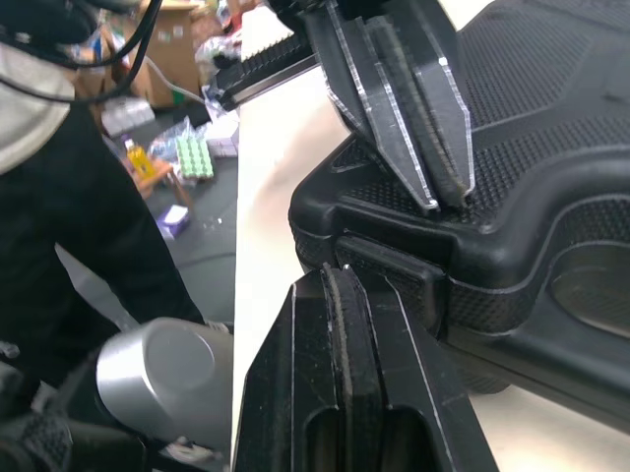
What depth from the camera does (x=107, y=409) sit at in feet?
0.882

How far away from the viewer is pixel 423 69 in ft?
0.292

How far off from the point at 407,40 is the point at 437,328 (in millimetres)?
72

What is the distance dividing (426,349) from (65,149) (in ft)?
2.099

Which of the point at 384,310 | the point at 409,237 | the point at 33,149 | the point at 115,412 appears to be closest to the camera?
the point at 384,310

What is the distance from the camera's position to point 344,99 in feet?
0.315

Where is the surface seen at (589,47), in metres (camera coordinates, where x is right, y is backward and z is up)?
(0.084, -0.116, 0.058)

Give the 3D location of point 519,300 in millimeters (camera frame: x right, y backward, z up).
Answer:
(45, -85, -14)

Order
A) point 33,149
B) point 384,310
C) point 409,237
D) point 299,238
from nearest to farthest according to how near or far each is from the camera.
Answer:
point 384,310
point 409,237
point 299,238
point 33,149

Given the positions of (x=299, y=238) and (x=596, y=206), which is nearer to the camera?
(x=596, y=206)

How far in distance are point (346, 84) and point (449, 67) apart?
0.079 ft

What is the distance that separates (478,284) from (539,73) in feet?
0.234

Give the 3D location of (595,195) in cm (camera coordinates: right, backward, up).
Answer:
(6.3, -8.6, 1.0)

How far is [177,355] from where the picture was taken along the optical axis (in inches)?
11.71

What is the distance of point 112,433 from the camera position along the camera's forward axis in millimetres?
249

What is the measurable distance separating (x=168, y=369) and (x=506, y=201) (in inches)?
10.76

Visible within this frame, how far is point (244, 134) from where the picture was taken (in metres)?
0.299

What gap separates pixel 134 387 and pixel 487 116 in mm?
278

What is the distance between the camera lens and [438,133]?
0.085 meters

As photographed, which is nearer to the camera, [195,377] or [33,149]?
[195,377]

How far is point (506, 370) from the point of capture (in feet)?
0.312

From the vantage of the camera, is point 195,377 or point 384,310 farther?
point 195,377

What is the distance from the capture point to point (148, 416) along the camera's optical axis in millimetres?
274
